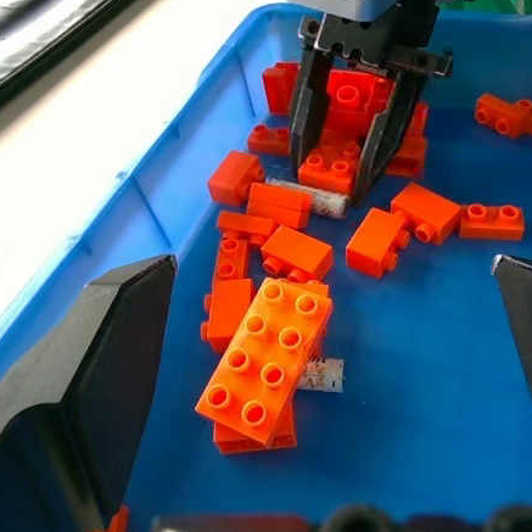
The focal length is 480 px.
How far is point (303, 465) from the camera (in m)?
0.179
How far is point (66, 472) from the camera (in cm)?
6.2
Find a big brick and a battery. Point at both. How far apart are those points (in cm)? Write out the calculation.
Big brick: at (263, 362), depth ~ 17.9 cm
Battery: at (315, 201), depth ~ 25.0 cm
Offset in the image plane ~ 7.0 cm
Depth offset = 25.0 - 17.9 = 7.1 cm
Distance = sqrt(offset in the image plane**2 + depth offset**2) = sqrt(7.0**2 + 7.1**2) = 10.0 cm
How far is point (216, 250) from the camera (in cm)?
24.8
